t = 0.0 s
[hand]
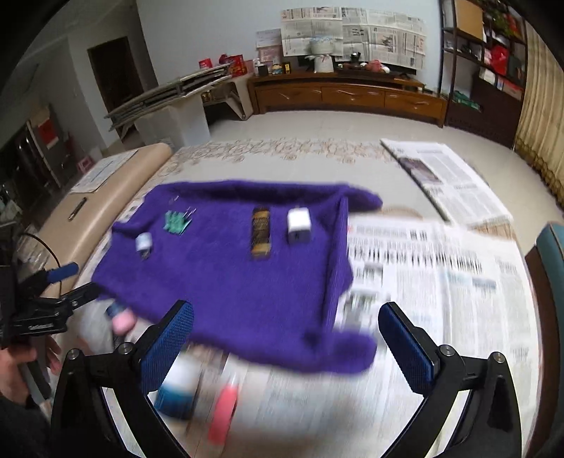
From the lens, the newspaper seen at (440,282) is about 20 cm away.
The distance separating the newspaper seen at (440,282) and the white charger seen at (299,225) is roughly 18 cm.
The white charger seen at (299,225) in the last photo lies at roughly 24 cm from the camera.
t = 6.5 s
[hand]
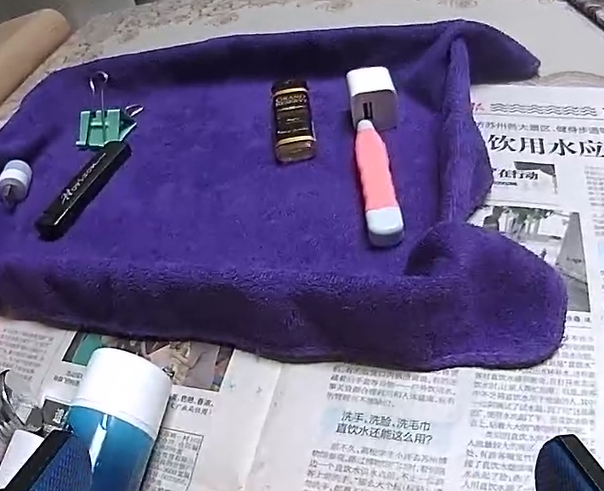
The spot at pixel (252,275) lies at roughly 20 cm from the camera.
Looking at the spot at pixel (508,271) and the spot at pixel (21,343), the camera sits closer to the spot at pixel (508,271).
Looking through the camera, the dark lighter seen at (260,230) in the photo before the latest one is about 27 cm away.
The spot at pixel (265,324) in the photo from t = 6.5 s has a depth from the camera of 20 cm.
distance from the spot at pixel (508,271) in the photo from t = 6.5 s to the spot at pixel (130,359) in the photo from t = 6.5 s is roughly 15 cm
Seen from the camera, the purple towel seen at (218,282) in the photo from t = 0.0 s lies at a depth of 24 cm.
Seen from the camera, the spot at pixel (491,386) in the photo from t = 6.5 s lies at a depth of 18 cm.
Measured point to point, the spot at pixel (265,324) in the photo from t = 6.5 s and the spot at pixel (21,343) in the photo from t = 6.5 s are 14 cm apart.
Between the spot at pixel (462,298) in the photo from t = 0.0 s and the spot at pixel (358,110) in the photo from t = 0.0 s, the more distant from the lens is the spot at pixel (358,110) in the photo from t = 0.0 s.
